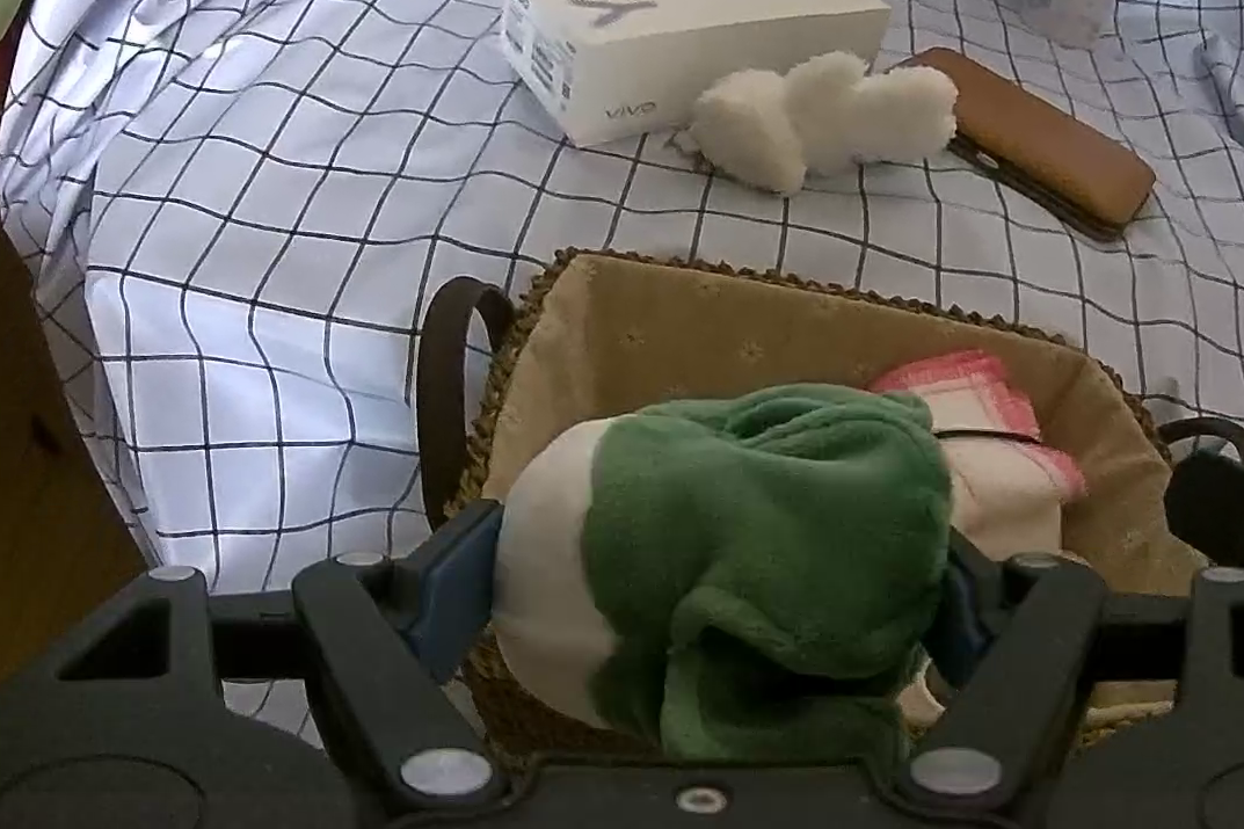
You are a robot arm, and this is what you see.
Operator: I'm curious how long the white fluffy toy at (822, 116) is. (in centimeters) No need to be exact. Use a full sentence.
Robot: The object referred to as the white fluffy toy at (822, 116) is roughly 11 cm long.
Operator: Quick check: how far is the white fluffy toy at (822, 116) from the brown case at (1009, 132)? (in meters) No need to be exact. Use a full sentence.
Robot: In the real scene, the white fluffy toy at (822, 116) and the brown case at (1009, 132) are separated by 0.12 m, point to point.
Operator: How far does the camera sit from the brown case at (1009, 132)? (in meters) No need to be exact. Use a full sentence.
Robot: The range from the camera to the brown case at (1009, 132) is 0.41 m.
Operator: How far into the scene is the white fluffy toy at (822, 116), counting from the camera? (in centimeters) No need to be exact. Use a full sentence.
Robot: In camera coordinates, the white fluffy toy at (822, 116) has a depth of 35 cm.
